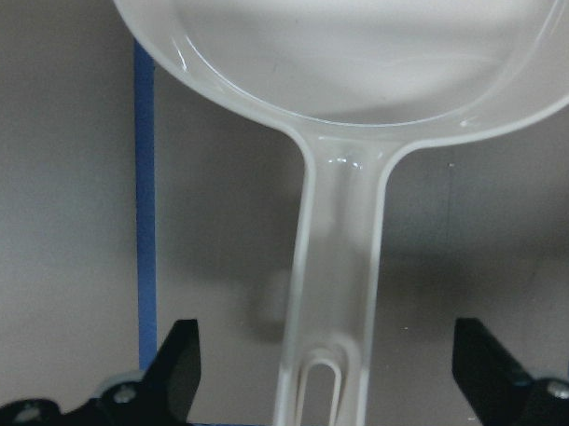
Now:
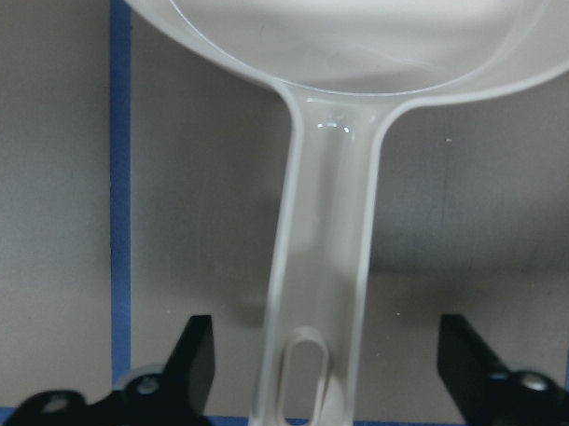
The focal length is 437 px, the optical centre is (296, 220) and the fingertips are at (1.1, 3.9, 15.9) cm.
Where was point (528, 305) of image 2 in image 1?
[529, 318]
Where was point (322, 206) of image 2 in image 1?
[332, 234]
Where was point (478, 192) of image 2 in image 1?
[480, 213]
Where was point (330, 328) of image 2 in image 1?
[342, 344]
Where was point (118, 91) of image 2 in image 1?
[143, 121]
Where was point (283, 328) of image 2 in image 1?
[300, 345]
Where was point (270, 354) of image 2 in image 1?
[289, 370]
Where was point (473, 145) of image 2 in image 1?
[475, 169]
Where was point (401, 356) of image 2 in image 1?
[410, 368]
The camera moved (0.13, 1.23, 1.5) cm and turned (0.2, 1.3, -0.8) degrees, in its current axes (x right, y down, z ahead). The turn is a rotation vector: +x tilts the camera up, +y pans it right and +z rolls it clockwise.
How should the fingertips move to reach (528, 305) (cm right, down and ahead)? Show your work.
In image 1: (529, 318)
Lens distortion: small
Corrected for the turn = (529, 318) rotated by (-0.2, -1.3, 0.8) degrees = (515, 322)
Parallax in y = 322 - 305 = 17 px
Pixels from centre = 322 - 220 = 102 px
Depth = (focal length * move down - pixels from centre * move ahead) / parallax = (437 * 1.23 - 102 * 1.5) / 17 = (537.51 - 153) / 17 = 384.51 / 17 = 22.6 cm
Right of the camera = (x - centre x) * depth / focal length = (528 - 296) * 22.6 / 437 = 12.0 cm
Down from the camera = (y - centre y) * depth / focal length = (305 - 220) * 22.6 / 437 = 4.4 cm
From the fingertips = (right, down, depth) - fingertips = (12.0, 4.4, 22.6) - (1.1, 3.9, 15.9) = (10.9, 0.5, 6.7) cm
Between the fingers? no
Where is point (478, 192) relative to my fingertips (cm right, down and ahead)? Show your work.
In image 1: (480, 213)
Lens distortion: small
Corrected for the turn = (480, 213) rotated by (-0.2, -1.3, 0.8) degrees = (468, 217)
Parallax in y = 217 - 192 = 25 px
Pixels from centre = 217 - 220 = -3 px
Depth = (focal length * move down - pixels from centre * move ahead) / parallax = (437 * 1.23 - (-3) * 1.5) / 25 = (537.51 - (-4.5)) / 25 = 542.01 / 25 = 21.7 cm
Right of the camera = (x - centre x) * depth / focal length = (478 - 296) * 21.7 / 437 = 9.0 cm
Down from the camera = (y - centre y) * depth / focal length = (192 - 220) * 21.7 / 437 = -1.4 cm
From the fingertips = (right, down, depth) - fingertips = (9.0, -1.4, 21.7) - (1.1, 3.9, 15.9) = (7.9, -5.3, 5.8) cm
Between the fingers? no
